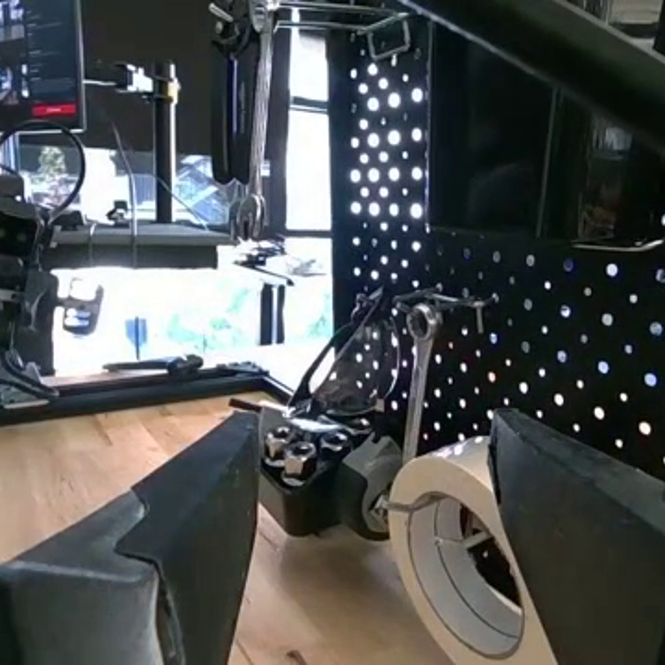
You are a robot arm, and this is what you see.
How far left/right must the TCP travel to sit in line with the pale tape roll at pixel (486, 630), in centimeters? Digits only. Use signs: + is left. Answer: -7
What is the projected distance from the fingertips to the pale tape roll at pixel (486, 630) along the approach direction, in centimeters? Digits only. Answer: 14
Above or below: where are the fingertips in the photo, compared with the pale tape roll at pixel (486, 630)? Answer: above
